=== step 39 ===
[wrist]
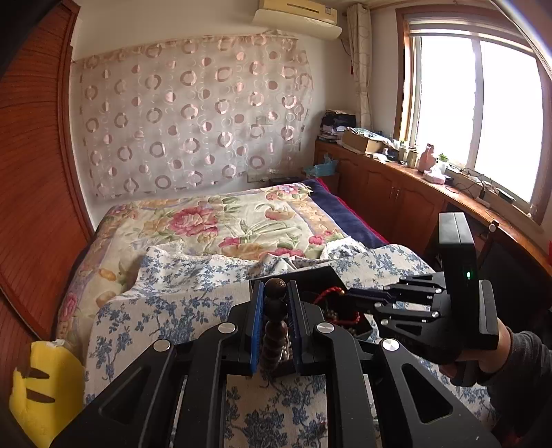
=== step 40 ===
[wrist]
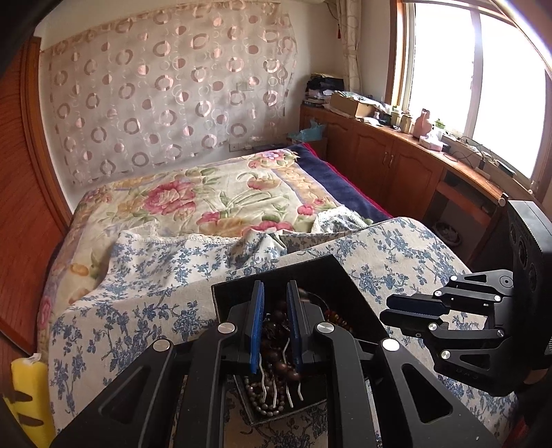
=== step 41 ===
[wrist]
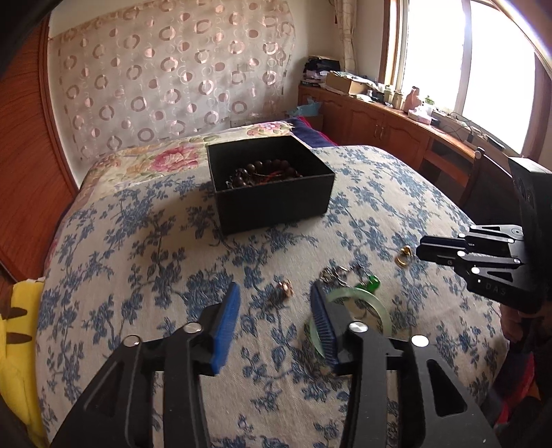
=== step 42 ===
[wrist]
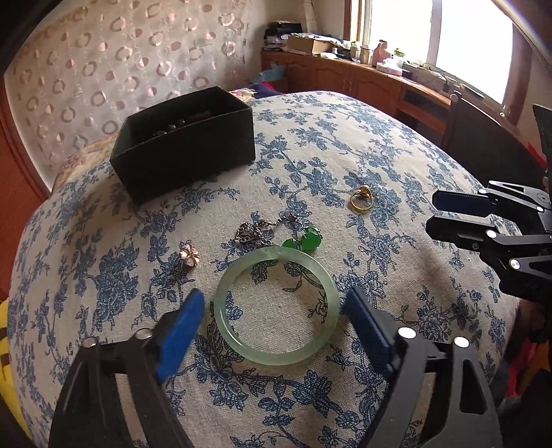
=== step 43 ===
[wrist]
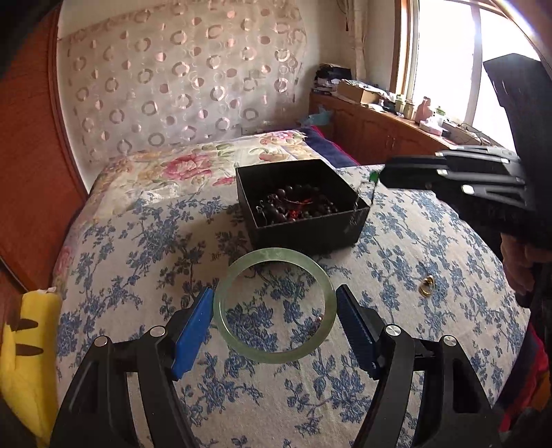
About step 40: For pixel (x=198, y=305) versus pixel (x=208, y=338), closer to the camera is pixel (x=208, y=338).
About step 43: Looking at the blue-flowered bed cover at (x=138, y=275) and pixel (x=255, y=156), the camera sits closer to the blue-flowered bed cover at (x=138, y=275).
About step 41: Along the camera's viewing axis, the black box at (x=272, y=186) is 0.20 meters out.
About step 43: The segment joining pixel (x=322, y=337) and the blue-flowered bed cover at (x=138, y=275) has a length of 0.22 meters.
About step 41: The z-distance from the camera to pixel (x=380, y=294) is 0.18 meters.
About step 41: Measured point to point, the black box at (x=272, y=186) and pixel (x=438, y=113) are 1.72 meters apart.
